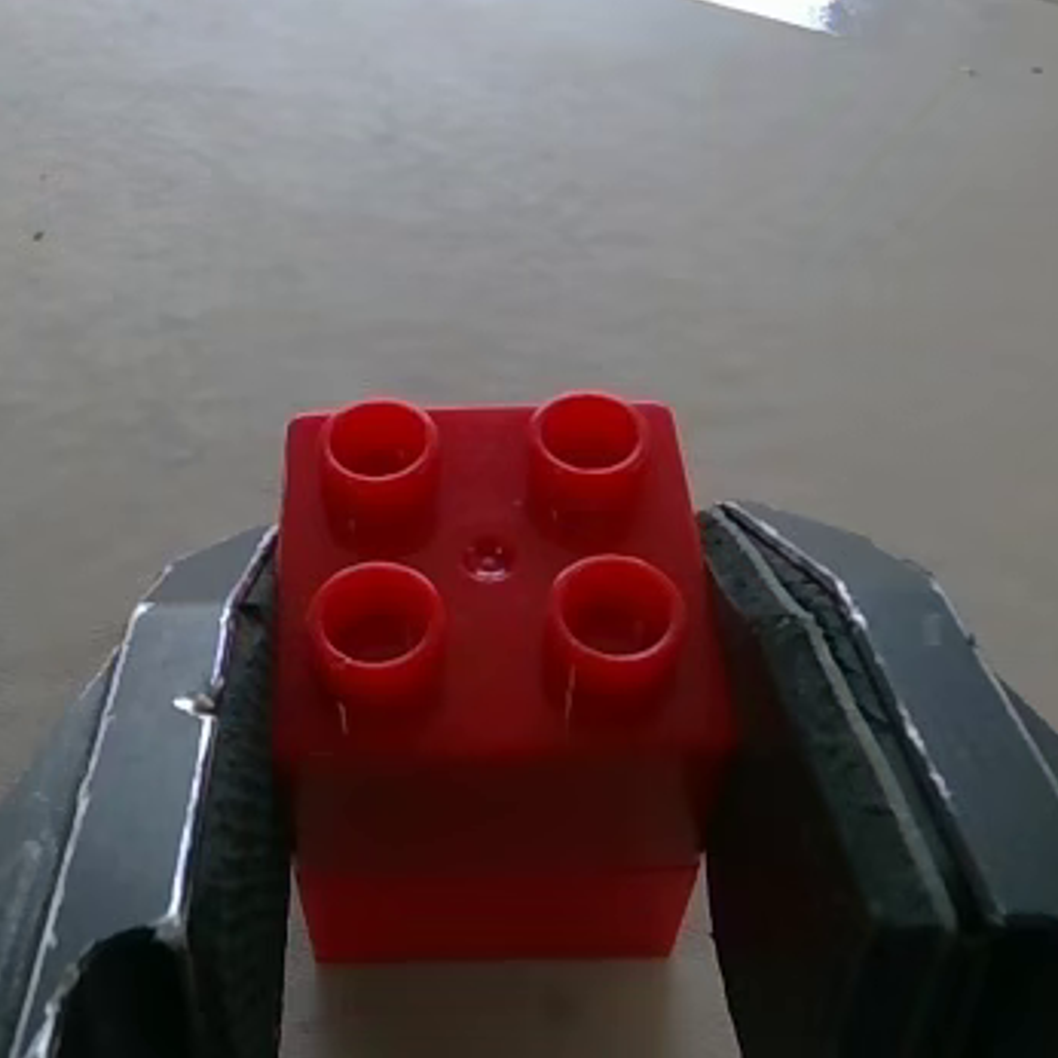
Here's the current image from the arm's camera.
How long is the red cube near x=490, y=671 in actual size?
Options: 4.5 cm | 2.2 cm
4.5 cm
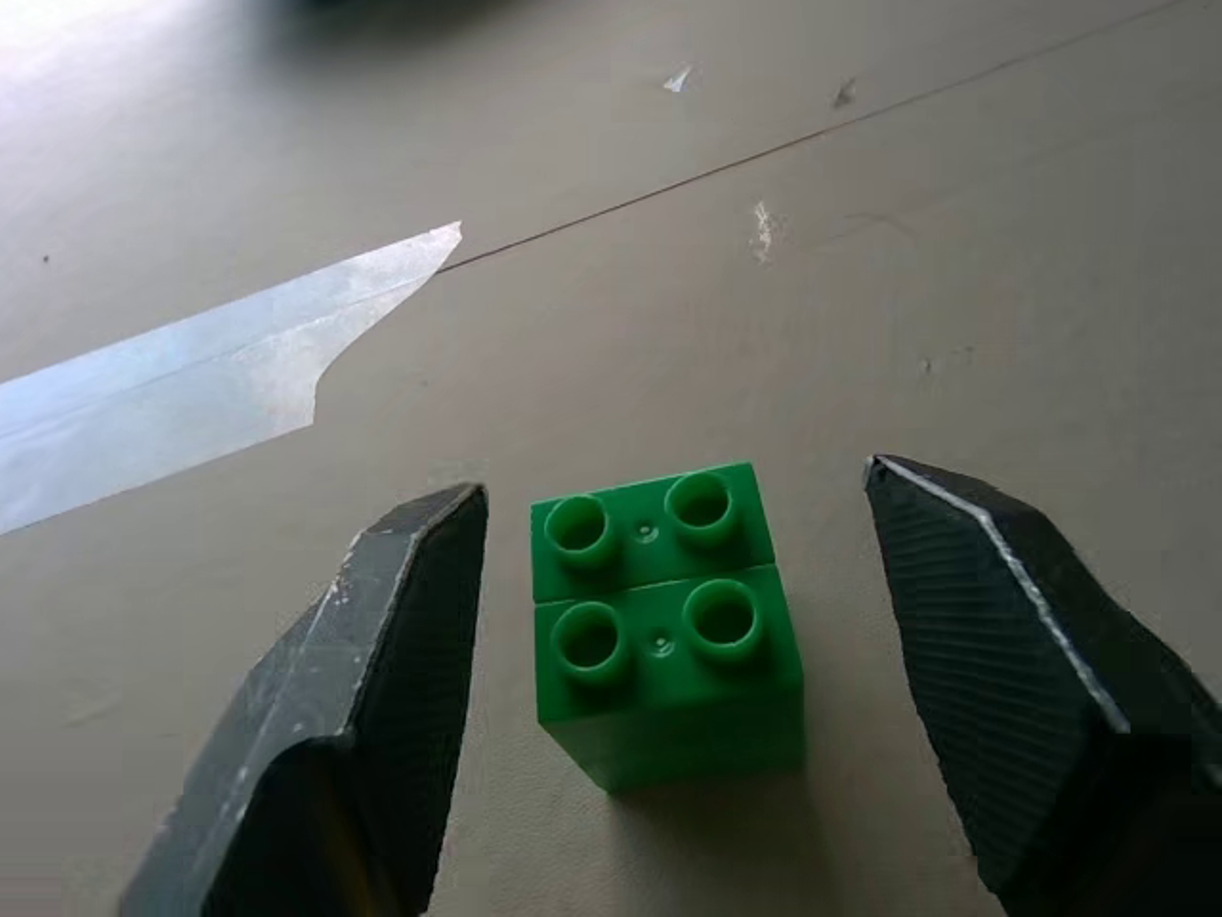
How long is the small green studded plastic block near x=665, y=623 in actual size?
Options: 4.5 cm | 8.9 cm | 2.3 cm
4.5 cm
